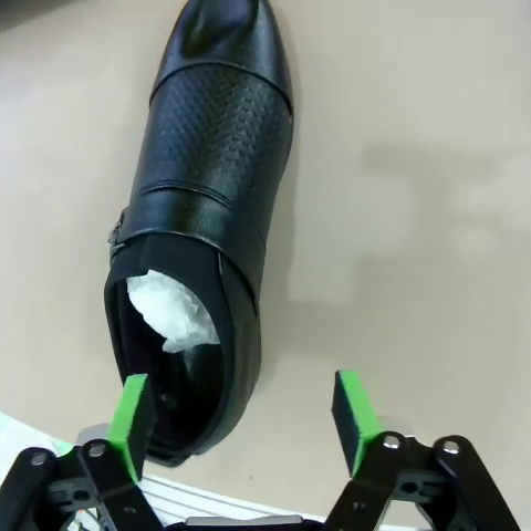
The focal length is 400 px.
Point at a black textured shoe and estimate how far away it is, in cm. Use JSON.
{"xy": [195, 224], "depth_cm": 16.8}
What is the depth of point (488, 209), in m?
0.198
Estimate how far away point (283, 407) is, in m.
0.266
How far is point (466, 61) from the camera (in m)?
0.182
